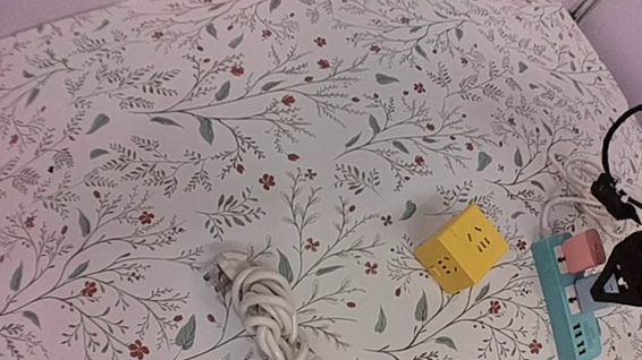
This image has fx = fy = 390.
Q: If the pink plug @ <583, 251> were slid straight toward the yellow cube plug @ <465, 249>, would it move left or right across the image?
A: left
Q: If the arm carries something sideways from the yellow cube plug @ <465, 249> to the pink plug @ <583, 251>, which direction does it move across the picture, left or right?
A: right
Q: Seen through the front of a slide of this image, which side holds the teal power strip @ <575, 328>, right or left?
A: right
